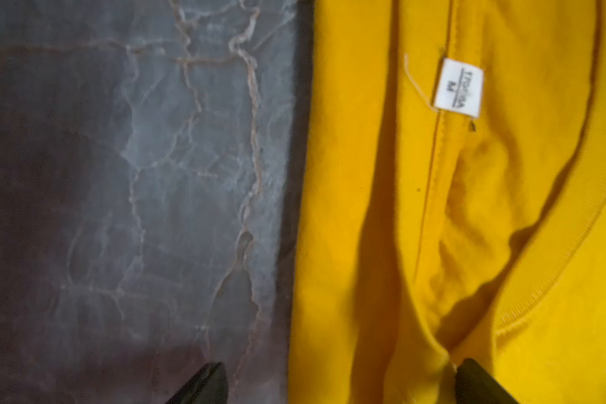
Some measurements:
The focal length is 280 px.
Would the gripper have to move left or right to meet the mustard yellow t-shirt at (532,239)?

My answer: right.

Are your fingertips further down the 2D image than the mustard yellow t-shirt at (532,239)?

Yes.

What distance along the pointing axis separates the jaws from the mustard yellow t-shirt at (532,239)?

29 mm from the fingertips.

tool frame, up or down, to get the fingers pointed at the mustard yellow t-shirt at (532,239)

Go up.

